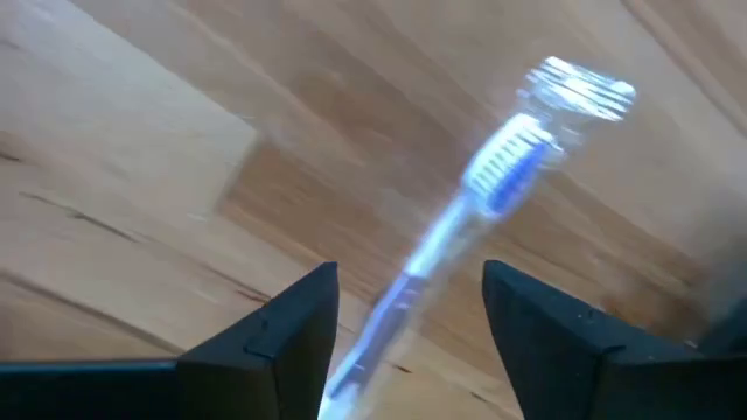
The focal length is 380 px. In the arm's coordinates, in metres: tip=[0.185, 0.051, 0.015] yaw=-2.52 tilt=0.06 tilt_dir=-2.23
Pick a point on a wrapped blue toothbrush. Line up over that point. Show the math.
Wrapped blue toothbrush: pixel (502, 163)
Going straight down, the gripper lands at: (405, 231)
Error right in the picture ≈ 0.030 m
Error up in the picture ≈ 0.026 m
Picture right, in the arm's axes = (cos(yaw), sin(yaw)) = (cos(-2.52), sin(-2.52)) = (-0.813, -0.582)
Picture up, in the arm's axes = (-sin(yaw), cos(yaw)) = (0.582, -0.813)
Move = error right · picture right + error up · picture up = 0.030 · (-0.813, -0.582) + 0.026 · (0.582, -0.813) = (-0.009, -0.039) m
Target = tip + move = (0.185, 0.051) + (-0.009, -0.039) = (0.176, 0.012) m
Distance to move = √((-0.009)² + (-0.039)²) = 0.040 m
Lined up before moving (within 0.02 m)? 0.040 ≥ 0.02, so no
